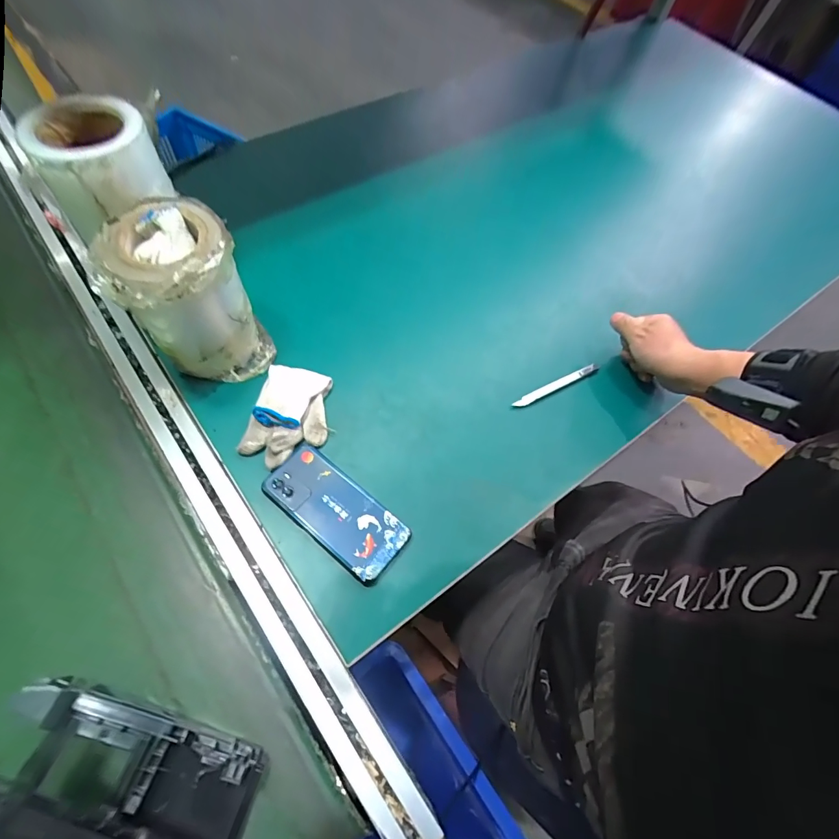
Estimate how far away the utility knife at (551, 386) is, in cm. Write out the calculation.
Edge pixels: (512, 407), (597, 366)
Actual span parallel to the image plane ≈ 12.7 cm
Span in the image = √((597 − 512)² + (407 − 366)²) = 94 px
Focal length ≈ 420 px
Depth = focal length × actual span ÷ span in the image = 420 × 12.7 ÷ 94 = 56.7 cm
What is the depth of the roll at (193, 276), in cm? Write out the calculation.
Edge pixels: (150, 199), (222, 382)
Actual span parallel to the image plane ≈ 22.5 cm
Span in the image = √((222 − 150)² + (382 − 199)²) = 197 px
Depth = focal length × actual span ÷ span in the image = 420 × 22.5 ÷ 197 = 48.0 cm
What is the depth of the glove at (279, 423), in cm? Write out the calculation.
Edge pixels: (309, 370), (269, 470)
Actual span parallel to the image plane ≈ 12.8 cm
Span in the image = √((309 − 269)² + (470 − 370)²) = 108 px
Depth = focal length × actual span ÷ span in the image = 420 × 12.8 ÷ 108 = 49.8 cm
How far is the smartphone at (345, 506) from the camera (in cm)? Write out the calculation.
Edge pixels: (284, 462), (391, 561)
Actual span parallel to the image plane ≈ 16.0 cm
Span in the image = √((391 − 284)² + (561 − 462)²) = 146 px
Depth = focal length × actual span ÷ span in the image = 420 × 16.0 ÷ 146 = 46.0 cm
